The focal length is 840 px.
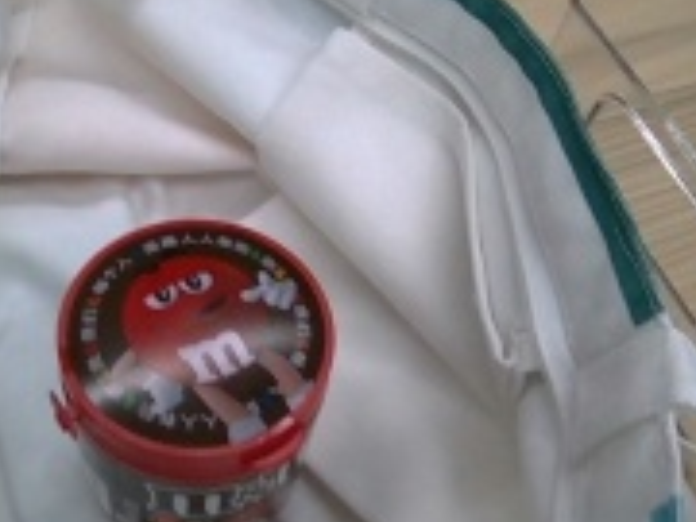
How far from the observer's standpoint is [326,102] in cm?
27.5

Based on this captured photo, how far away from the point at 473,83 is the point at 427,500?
0.420 ft

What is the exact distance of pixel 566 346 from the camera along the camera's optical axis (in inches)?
8.30

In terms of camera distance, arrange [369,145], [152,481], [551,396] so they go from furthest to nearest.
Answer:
[369,145] > [551,396] > [152,481]

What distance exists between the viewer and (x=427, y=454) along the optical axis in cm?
25.2

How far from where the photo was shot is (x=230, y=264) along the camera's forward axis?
20.2 centimetres

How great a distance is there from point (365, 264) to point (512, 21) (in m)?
0.084

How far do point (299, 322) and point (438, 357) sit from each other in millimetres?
89

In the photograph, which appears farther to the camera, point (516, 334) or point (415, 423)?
point (415, 423)

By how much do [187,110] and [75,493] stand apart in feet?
0.449

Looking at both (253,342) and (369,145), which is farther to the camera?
(369,145)

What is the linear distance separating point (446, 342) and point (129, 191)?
12.4 cm

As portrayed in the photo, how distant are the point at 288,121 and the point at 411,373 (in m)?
0.090

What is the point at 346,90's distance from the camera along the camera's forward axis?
0.910 ft

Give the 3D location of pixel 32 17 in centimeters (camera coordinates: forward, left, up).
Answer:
(30.9, 11.7, 9.0)

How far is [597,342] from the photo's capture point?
202 millimetres

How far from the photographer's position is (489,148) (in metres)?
0.262

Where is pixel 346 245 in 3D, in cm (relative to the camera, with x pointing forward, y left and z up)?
(27.2, 0.1, 0.5)

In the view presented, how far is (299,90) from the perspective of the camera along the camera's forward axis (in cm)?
27.6

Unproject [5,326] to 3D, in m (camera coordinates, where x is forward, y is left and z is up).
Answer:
(0.271, 0.114, -0.022)

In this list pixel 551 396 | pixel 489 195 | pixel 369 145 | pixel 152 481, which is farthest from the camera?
pixel 369 145

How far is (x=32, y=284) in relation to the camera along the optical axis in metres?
0.277

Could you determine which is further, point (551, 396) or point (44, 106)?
point (44, 106)
